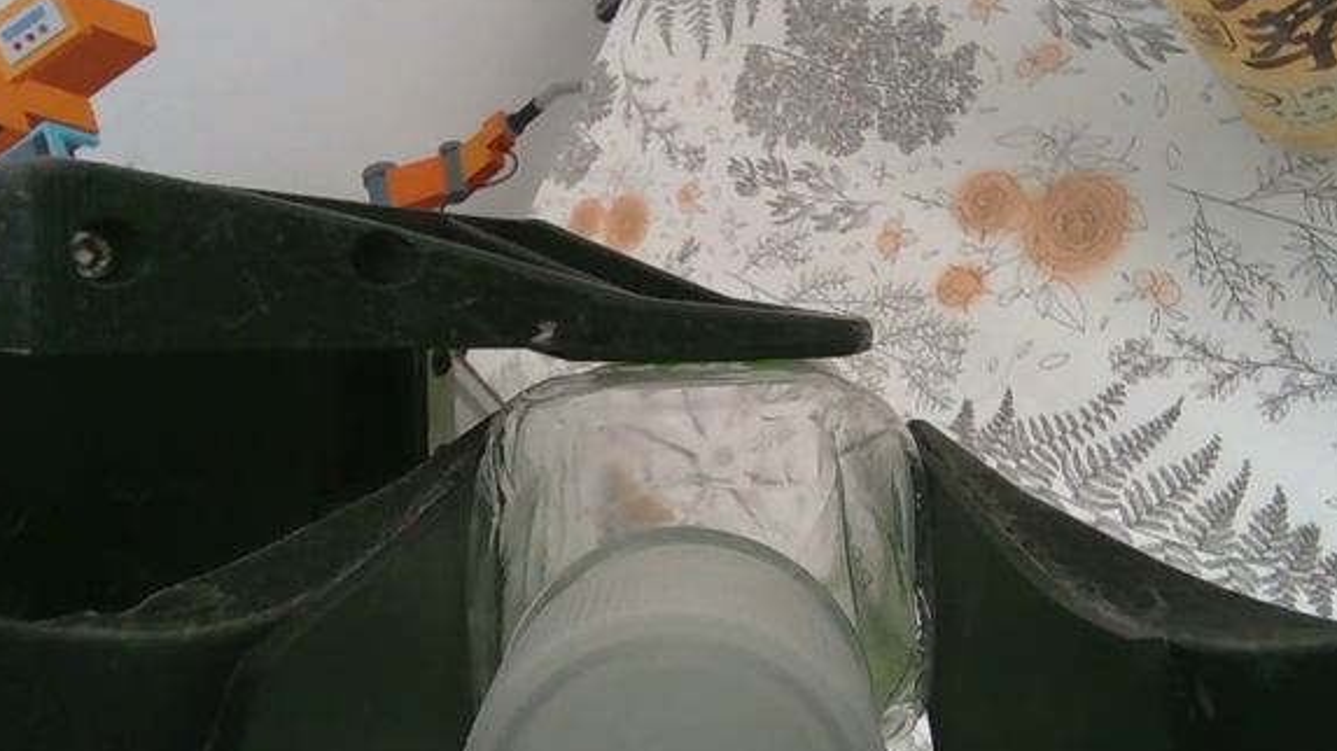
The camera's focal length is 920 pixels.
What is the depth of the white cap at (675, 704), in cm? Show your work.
Real span: about 3.7 cm
Endpoints: (484, 704), (871, 704)
Span in pixels = 871 - 484 = 387 px
Depth = focal length * real span / span in pixels = 920 * 3.7 / 387 = 8.8 cm
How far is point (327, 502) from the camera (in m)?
0.15
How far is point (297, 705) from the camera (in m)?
0.07
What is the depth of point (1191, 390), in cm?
33.5
